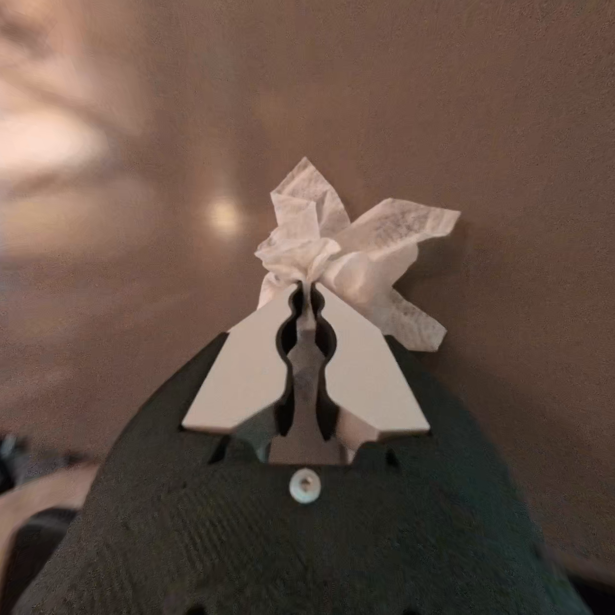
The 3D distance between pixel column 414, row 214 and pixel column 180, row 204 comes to 0.157m.
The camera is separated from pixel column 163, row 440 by 0.061m.
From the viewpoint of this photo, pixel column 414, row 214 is 0.138m away.
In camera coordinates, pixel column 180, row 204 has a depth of 0.184m.
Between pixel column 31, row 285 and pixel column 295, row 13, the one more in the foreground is pixel column 295, row 13.
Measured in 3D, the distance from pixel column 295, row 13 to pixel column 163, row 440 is 0.224m.
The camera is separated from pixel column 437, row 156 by 0.137m.
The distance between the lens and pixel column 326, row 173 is 0.154m.
